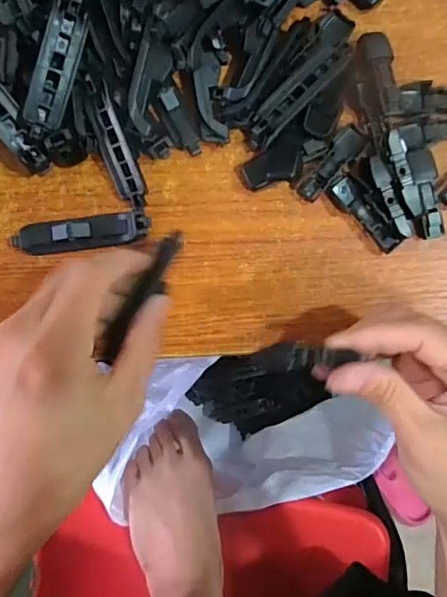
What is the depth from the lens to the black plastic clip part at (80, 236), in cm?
27.3
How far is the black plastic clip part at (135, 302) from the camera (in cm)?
24.7
